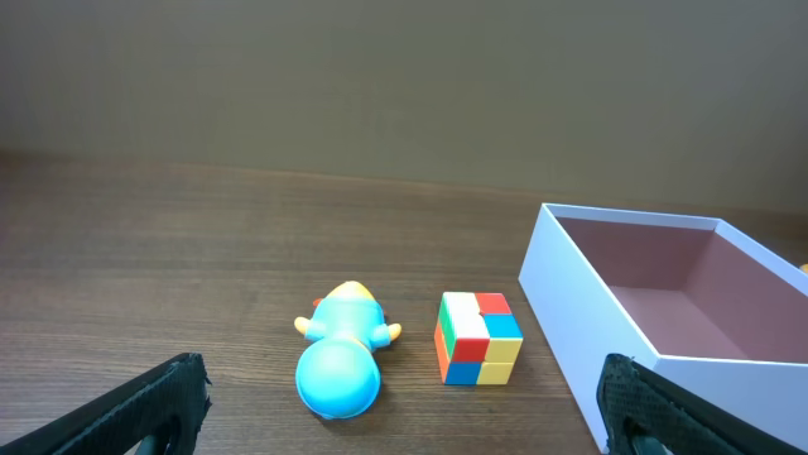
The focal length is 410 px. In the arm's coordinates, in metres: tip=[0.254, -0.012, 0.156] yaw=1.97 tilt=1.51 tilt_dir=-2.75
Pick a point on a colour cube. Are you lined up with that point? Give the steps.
Colour cube: at (477, 334)
Where the gripper would land if lowered straight down: below the picture
Error right in the picture: about 0.065 m
Error up in the picture: about 0.144 m
Picture right, in the arm's axes = (cos(yaw), sin(yaw)) = (cos(1.97), sin(1.97)) = (-0.389, 0.921)
Picture up, in the arm's axes = (-sin(yaw), cos(yaw)) = (-0.921, -0.389)
Move = error right * picture right + error up * picture up = 0.065 * (-0.389, 0.921) + 0.144 * (-0.921, -0.389) = (-0.158, 0.004) m
Target = tip + move = (0.254, -0.012) + (-0.158, 0.004) = (0.096, -0.008) m
Length of the move = sqrt((-0.158)^2 + 0.004^2) = 0.158 m
Lined up (within 0.02 m)? 0.158 >= 0.02, so no
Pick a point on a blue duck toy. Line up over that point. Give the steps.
Blue duck toy: at (337, 378)
Where the gripper would land if lowered straight down: below the picture
Error right in the picture: about -0.024 m
Error up in the picture: about 0.105 m
Picture right, in the arm's axes = (cos(yaw), sin(yaw)) = (cos(1.97), sin(1.97)) = (-0.389, 0.921)
Picture up, in the arm's axes = (-sin(yaw), cos(yaw)) = (-0.921, -0.389)
Move = error right * picture right + error up * picture up = -0.024 * (-0.389, 0.921) + 0.105 * (-0.921, -0.389) = (-0.087, -0.063) m
Target = tip + move = (0.254, -0.012) + (-0.087, -0.063) = (0.167, -0.075) m
Length of the move = sqrt((-0.087)^2 + (-0.063)^2) = 0.107 m
Lined up to begin with (within 0.02 m)? 0.107 >= 0.02, so no
